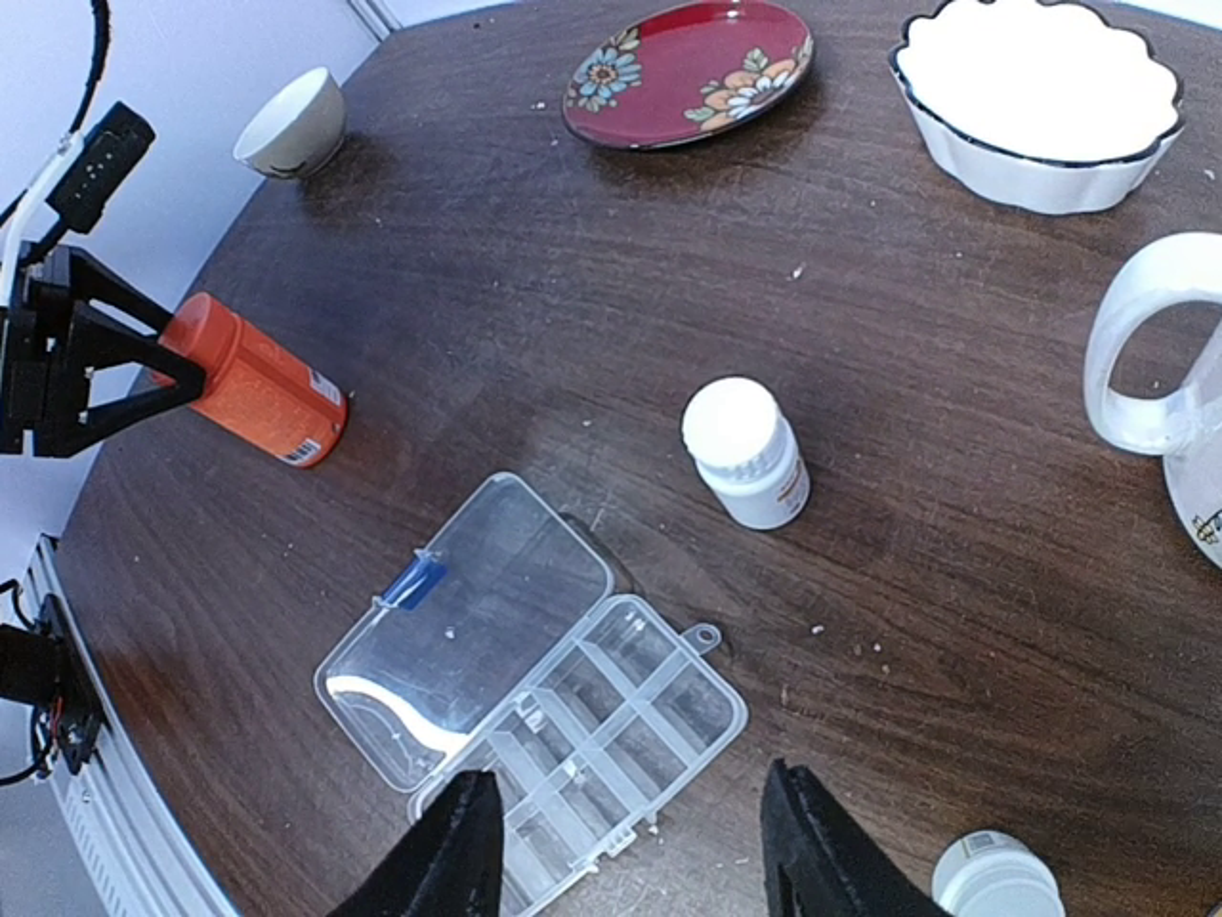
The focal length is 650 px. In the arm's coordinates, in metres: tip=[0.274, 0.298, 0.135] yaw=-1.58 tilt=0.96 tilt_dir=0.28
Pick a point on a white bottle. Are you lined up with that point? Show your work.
White bottle: at (739, 440)
Spot straight below the gripper: (771, 777)
Offset right in the image ~ 0.010 m, ignoring height (the point only appears left of the landing spot because of the viewpoint)
Offset up in the image ~ 0.094 m
Image right, in the arm's axes = (cos(yaw), sin(yaw)) = (cos(-1.58), sin(-1.58)) = (-0.009, -1.000)
Image up, in the arm's axes = (-sin(yaw), cos(yaw)) = (1.000, -0.009)
Move = offset right * image right + offset up * image up = 0.010 * (-0.009, -1.000) + 0.094 * (1.000, -0.009) = (0.094, -0.011) m
New position = tip + move = (0.274, 0.298) + (0.094, -0.011) = (0.368, 0.287) m
Length of the move = sqrt(0.094**2 + (-0.011)**2) = 0.095 m
Lined up (within 0.02 m)? 0.095 >= 0.02, so no
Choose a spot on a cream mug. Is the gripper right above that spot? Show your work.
Cream mug: at (1131, 304)
Spot straight below the gripper: (771, 777)
Offset right in the image ~ 0.121 m
Offset up in the image ~ 0.092 m
Image right, in the arm's axes = (cos(yaw), sin(yaw)) = (cos(-1.58), sin(-1.58)) = (-0.009, -1.000)
Image up, in the arm's axes = (-sin(yaw), cos(yaw)) = (1.000, -0.009)
Move = offset right * image right + offset up * image up = 0.121 * (-0.009, -1.000) + 0.092 * (1.000, -0.009) = (0.091, -0.122) m
New position = tip + move = (0.274, 0.298) + (0.091, -0.122) = (0.365, 0.176) m
Length of the move = sqrt(0.091**2 + (-0.122)**2) = 0.152 m
Lined up (within 0.02 m)? 0.152 >= 0.02, so no
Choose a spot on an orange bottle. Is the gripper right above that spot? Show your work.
Orange bottle: at (264, 396)
Spot straight below the gripper: (771, 777)
Offset right in the image ~ -0.221 m
Offset up in the image ~ 0.170 m
Image right, in the arm's axes = (cos(yaw), sin(yaw)) = (cos(-1.58), sin(-1.58)) = (-0.009, -1.000)
Image up, in the arm's axes = (-sin(yaw), cos(yaw)) = (1.000, -0.009)
Move = offset right * image right + offset up * image up = -0.221 * (-0.009, -1.000) + 0.170 * (1.000, -0.009) = (0.172, 0.219) m
New position = tip + move = (0.274, 0.298) + (0.172, 0.219) = (0.446, 0.517) m
Length of the move = sqrt(0.172**2 + 0.219**2) = 0.278 m
Lined up (within 0.02 m)? 0.278 >= 0.02, so no
